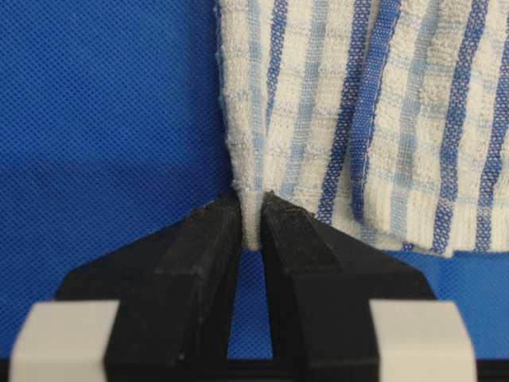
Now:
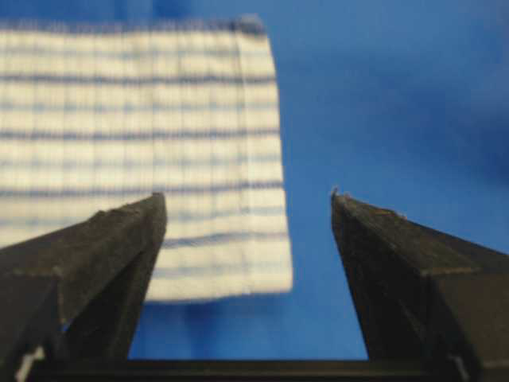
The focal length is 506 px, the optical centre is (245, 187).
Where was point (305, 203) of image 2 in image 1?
out of view
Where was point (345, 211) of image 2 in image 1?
on the gripper
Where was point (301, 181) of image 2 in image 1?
out of view
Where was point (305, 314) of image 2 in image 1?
out of view
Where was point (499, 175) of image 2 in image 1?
out of view
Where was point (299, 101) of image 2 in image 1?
out of view
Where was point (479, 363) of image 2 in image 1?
on the gripper
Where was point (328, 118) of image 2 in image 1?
out of view
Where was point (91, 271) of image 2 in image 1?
on the gripper
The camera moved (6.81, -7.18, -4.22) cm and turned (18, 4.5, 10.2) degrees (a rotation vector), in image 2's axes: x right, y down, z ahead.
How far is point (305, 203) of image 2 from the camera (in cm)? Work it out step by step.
In image 1: out of view, so can't triangulate
Depth ≈ 21.7 cm
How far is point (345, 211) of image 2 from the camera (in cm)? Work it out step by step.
In image 1: it moves with the camera, so can't triangulate
Depth ≈ 14.6 cm
